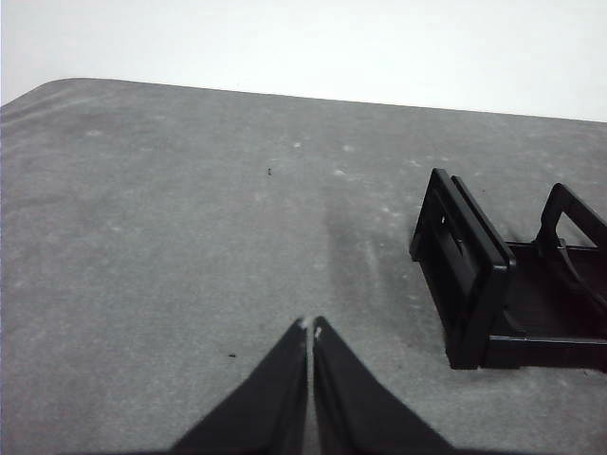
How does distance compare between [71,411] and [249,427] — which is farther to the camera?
[71,411]

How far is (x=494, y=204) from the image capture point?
1.495ft

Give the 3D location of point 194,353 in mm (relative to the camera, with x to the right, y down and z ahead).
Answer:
(-69, 75, 259)

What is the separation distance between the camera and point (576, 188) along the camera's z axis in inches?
19.94

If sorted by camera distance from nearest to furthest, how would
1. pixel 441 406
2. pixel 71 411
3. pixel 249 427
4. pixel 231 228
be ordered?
pixel 249 427, pixel 71 411, pixel 441 406, pixel 231 228

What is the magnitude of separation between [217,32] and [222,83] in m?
0.08

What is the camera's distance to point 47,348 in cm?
25.3

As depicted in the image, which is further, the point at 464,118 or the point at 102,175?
the point at 464,118

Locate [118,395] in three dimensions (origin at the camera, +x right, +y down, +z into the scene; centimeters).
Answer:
(-10.3, 9.0, 23.1)

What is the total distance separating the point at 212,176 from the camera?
1.478 ft

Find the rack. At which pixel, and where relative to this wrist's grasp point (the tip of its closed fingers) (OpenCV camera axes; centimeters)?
(474, 275), offset (9.5, -0.2, 12.9)

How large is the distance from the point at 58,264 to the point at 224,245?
4.70 inches

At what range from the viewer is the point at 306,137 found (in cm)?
56.4

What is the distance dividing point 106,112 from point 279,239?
364 mm

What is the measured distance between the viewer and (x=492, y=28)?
64.8 centimetres

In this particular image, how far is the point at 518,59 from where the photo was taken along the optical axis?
0.67 m

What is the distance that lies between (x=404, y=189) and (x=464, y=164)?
119 millimetres

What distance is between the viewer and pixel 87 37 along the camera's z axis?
656mm
